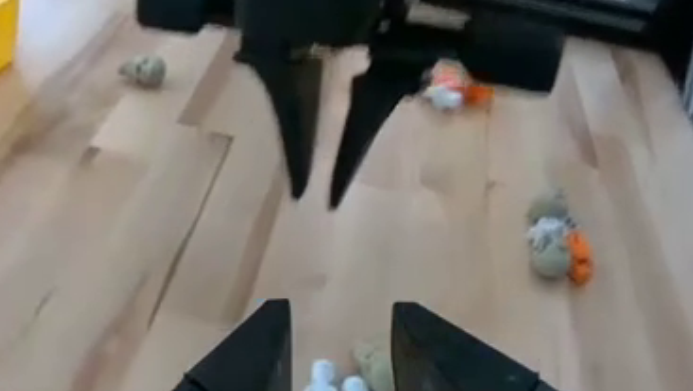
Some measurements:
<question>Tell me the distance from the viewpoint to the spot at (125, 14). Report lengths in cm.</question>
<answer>51.6 centimetres</answer>
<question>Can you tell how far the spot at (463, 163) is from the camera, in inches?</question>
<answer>17.7 inches</answer>
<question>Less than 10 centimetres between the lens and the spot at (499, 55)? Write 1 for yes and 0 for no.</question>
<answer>0</answer>
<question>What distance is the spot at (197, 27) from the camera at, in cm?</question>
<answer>27.6 centimetres</answer>
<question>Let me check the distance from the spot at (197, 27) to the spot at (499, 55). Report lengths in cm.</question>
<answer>13.2 centimetres</answer>
